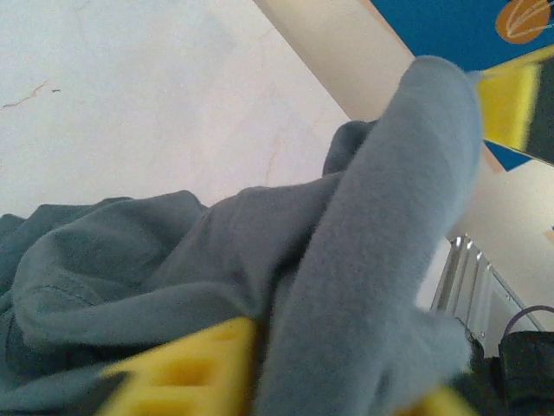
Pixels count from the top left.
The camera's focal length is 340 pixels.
> What's the distance between point (142, 26) and point (354, 102), in m? Return JSON.
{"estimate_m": 0.392}
> What's the distance between point (537, 24) and point (517, 133), in m? Return JSON.
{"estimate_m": 0.462}
> What's the distance between point (370, 12) and point (381, 349), in m? Return JSON.
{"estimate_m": 0.627}
> If I'm looking through this camera, how far away is point (354, 102), in m? Return JSON.
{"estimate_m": 0.649}
> What distance is point (126, 333) from the camera at, in m? Return JSON.
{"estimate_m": 0.135}
